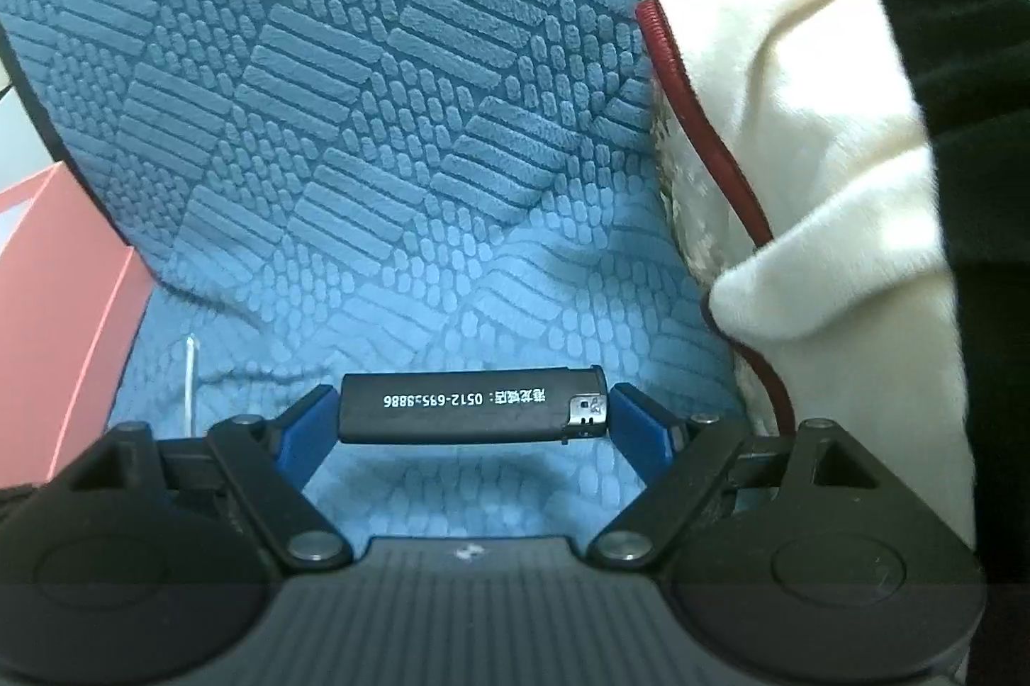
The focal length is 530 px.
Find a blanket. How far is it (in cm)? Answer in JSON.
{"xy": [781, 127], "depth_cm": 13.0}
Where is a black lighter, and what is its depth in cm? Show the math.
Position in the image: (469, 405)
Edges: (471, 371), (474, 443)
Apparent size = √((474 - 471)² + (443 - 371)²) = 72 px
Physical size ≈ 1.9 cm
Distance from the camera = focal length · physical size / apparent size = 530 · 1.9 / 72 = 14.0 cm
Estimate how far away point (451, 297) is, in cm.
29.6
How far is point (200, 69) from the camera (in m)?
0.227
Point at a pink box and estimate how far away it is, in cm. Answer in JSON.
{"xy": [17, 340], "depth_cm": 23.3}
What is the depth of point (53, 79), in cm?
21.6
